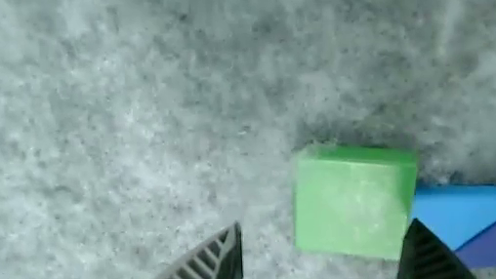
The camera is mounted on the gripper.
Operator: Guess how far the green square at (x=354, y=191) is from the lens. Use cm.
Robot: 12.4 cm
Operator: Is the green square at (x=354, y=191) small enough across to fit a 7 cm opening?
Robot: yes
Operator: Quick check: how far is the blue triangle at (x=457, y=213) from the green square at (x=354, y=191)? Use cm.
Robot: 3.4 cm
